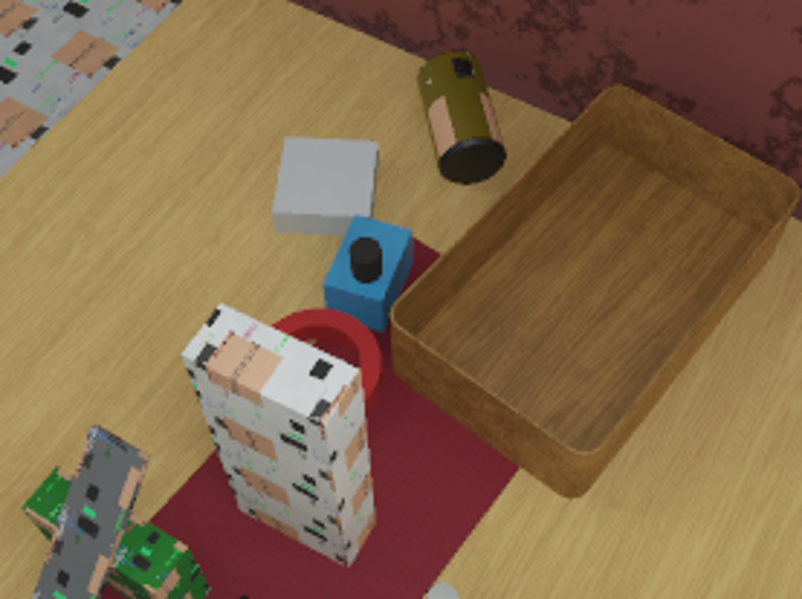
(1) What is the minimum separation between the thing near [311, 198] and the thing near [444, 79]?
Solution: 2 in
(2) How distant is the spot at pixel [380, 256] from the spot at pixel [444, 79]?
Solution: 9 in
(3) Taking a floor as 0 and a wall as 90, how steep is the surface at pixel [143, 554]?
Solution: 0°
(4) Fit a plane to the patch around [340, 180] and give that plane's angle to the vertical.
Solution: 90°
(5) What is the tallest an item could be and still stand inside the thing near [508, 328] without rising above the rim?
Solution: 3 in
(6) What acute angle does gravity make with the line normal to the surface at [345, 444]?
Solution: 90°
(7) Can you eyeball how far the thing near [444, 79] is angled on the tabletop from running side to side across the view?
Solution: 80°
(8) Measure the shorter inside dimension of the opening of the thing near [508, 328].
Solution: 8 in
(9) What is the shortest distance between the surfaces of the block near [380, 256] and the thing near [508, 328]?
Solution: 1 in
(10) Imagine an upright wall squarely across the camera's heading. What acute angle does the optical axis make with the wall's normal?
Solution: 57°
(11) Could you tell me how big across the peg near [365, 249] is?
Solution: 1 in
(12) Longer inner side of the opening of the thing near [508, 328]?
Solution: 13 in
